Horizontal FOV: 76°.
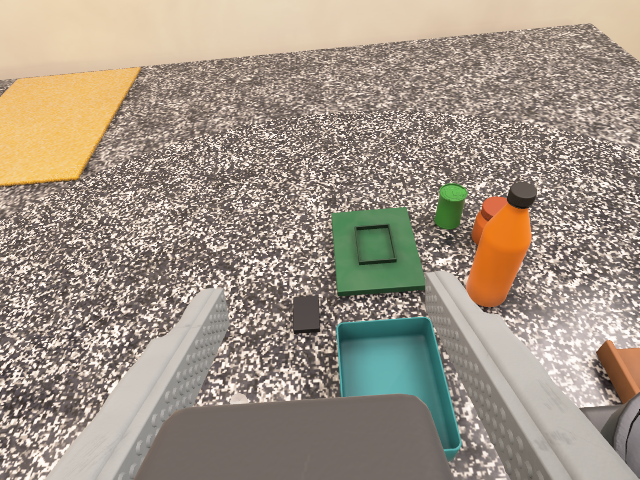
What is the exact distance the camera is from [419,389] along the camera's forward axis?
1.778ft

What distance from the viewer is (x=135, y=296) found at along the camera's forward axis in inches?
27.06

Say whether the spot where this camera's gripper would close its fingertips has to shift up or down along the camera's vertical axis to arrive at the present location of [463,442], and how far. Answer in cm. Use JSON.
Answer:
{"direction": "down", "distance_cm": 22.2}

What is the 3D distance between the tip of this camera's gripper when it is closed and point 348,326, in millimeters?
416

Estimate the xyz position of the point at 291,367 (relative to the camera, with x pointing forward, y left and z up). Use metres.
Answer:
(0.580, 0.040, -0.181)

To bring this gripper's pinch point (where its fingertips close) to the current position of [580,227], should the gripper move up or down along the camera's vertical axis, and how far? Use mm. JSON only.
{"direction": "up", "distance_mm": 46}

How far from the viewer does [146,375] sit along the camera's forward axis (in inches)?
4.33

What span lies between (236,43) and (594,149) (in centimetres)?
105.6

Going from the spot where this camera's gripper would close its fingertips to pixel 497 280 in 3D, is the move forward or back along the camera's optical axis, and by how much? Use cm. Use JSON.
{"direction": "forward", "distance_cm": 40.0}

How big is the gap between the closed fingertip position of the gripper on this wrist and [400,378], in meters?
0.43

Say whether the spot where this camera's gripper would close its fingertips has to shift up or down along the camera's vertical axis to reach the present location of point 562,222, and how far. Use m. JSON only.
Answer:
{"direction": "up", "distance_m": 0.055}

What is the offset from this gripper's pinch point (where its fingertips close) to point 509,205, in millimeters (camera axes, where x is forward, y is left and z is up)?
(332, -229, 66)

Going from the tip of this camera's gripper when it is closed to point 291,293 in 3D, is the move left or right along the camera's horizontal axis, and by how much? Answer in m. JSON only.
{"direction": "left", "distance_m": 0.049}

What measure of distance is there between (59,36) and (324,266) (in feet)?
4.00

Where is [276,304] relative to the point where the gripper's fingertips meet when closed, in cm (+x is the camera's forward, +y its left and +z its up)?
(48.7, 7.2, -7.9)

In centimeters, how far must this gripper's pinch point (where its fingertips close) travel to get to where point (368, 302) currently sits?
48.7

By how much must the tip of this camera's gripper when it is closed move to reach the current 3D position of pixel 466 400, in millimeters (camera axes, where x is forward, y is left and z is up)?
(363, -188, -184)

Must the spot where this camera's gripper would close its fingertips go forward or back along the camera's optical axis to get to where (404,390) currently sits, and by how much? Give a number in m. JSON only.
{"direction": "forward", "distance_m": 0.376}

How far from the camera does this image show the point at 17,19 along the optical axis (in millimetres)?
1241

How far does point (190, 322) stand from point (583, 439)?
0.367 ft
